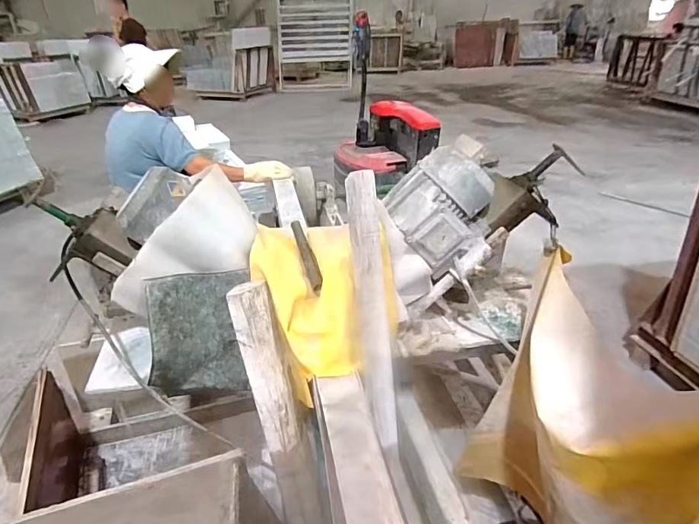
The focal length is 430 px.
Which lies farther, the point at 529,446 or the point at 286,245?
the point at 529,446

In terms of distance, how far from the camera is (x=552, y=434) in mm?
804

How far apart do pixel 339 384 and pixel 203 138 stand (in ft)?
7.127

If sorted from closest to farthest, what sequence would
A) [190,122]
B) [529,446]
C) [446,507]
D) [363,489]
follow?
[363,489] < [446,507] < [529,446] < [190,122]

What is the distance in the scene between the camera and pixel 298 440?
2.859 feet

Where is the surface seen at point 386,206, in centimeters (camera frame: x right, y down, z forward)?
(7.3, -11.5, 90.6)

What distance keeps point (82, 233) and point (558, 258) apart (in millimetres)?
947

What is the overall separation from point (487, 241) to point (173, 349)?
0.643 meters

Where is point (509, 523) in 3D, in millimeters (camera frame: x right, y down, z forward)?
(469, 780, 1334)

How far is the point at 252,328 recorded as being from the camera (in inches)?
31.09

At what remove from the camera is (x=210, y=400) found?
5.349ft

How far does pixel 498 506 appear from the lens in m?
1.375

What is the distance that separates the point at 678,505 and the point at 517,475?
46.8 cm

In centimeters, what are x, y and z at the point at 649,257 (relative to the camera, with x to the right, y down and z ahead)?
(138.7, -2.0, 216.4)

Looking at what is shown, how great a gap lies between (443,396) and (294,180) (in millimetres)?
1055

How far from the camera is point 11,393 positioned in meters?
1.575

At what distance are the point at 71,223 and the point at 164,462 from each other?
1.063 m

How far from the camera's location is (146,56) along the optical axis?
1.611m

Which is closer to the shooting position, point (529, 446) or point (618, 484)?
point (618, 484)

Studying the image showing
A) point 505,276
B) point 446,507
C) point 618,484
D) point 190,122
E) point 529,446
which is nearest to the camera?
point 618,484

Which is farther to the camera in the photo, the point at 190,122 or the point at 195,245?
the point at 190,122

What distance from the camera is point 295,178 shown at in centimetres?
171.1

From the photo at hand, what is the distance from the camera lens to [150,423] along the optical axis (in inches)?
58.96
